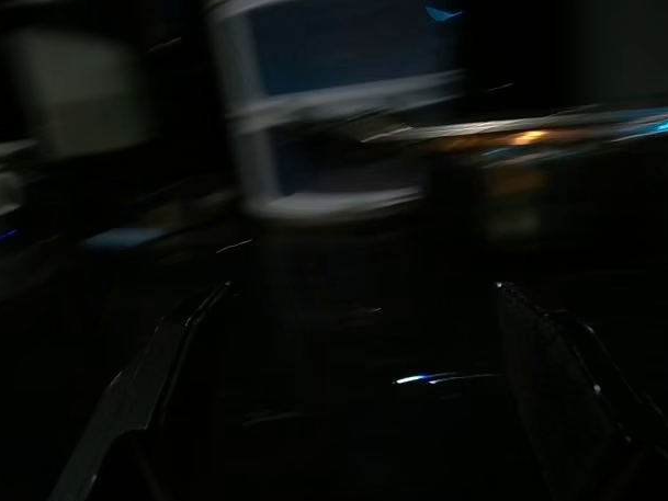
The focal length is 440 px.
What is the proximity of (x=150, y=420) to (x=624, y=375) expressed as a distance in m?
0.075

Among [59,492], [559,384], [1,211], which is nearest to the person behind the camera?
[59,492]

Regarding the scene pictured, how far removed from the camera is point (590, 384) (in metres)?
0.071

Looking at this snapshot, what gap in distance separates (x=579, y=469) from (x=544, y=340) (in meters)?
0.022

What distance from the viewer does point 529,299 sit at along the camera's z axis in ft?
0.297

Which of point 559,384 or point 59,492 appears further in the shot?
point 559,384

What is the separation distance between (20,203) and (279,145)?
334mm

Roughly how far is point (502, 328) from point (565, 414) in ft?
0.091

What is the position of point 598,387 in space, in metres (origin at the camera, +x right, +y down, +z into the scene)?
(0.043, 0.022, 0.070)

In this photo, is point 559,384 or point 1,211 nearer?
point 559,384

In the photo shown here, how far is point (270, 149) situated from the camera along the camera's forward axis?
1.439 feet

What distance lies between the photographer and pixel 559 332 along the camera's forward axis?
7.8 centimetres

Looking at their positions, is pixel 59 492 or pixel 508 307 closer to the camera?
pixel 59 492

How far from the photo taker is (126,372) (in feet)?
0.237

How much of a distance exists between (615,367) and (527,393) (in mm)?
25

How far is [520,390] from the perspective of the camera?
0.095 meters

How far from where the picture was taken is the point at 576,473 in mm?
75

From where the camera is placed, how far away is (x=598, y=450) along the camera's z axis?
69 millimetres

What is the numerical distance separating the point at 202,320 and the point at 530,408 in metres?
0.070

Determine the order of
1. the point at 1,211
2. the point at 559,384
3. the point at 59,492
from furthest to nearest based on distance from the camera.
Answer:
the point at 1,211, the point at 559,384, the point at 59,492

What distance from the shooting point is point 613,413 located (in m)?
0.066

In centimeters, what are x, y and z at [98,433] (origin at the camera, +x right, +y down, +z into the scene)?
(-3.5, 2.7, 6.3)

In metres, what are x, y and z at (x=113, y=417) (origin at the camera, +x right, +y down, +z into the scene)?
(-0.034, 0.026, 0.065)
